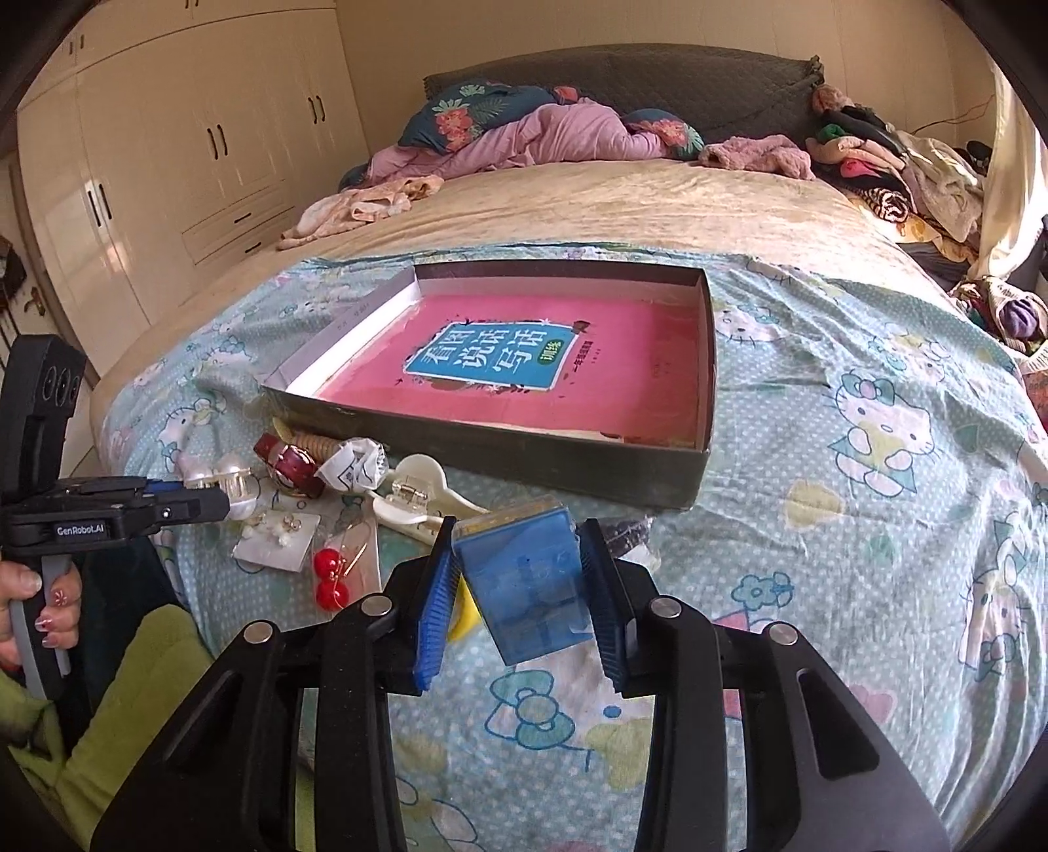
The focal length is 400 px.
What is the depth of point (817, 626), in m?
0.12
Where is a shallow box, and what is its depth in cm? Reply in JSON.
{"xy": [558, 374], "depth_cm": 27.0}
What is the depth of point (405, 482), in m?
0.20
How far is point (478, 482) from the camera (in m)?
0.22
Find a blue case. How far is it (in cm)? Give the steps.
Location: (518, 554)
Opposite edges: (473, 598), (580, 562)
Size in pixels = √((580 - 473)² + (598 - 562)²) = 113 px
True size ≈ 2.8 cm
Distance from the camera = focal length · true size / size in pixels = 400 · 2.8 / 113 = 9.9 cm
